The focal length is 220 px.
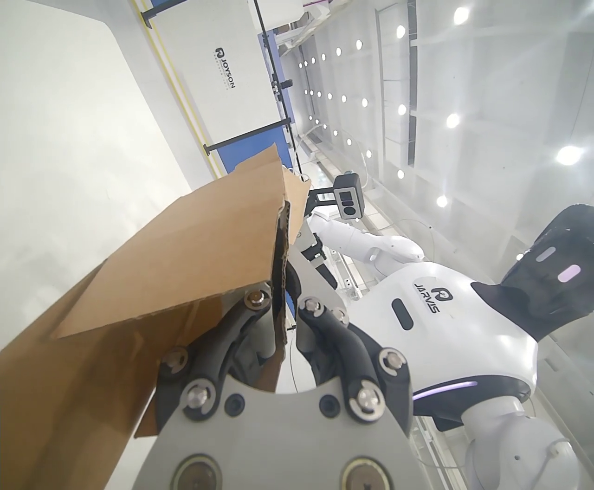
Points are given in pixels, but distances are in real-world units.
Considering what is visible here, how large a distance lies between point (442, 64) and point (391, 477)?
19.320 feet

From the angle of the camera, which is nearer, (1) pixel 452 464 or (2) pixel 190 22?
(2) pixel 190 22

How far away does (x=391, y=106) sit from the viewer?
519.0 centimetres

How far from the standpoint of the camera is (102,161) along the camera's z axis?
0.366 m

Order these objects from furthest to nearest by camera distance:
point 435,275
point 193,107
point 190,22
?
1. point 193,107
2. point 190,22
3. point 435,275

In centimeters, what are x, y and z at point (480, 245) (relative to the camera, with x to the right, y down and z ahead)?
(401.1, -8.7, 434.5)

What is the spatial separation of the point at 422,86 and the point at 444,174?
1.861m

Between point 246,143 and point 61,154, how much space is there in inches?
118.28

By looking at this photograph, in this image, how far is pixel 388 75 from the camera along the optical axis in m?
4.882

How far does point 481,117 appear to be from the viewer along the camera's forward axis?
3.605 m

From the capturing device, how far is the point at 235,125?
2.830m

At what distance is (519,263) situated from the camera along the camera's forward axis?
0.413 m

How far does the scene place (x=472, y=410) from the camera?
321 millimetres

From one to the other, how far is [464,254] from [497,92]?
300.1 cm

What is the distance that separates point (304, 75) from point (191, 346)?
8.834 m

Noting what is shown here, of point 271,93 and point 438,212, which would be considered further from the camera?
point 438,212

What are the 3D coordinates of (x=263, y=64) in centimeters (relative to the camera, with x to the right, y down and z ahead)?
(-23.3, -210.4, 243.5)

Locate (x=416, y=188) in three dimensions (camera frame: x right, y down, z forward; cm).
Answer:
(332.4, -153.0, 548.8)

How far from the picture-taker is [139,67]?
182.0 cm

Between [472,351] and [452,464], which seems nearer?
[472,351]

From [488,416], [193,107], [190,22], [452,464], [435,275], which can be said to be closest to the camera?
[488,416]

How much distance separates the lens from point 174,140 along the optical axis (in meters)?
2.169

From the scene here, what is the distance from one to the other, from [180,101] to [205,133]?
44.1 centimetres
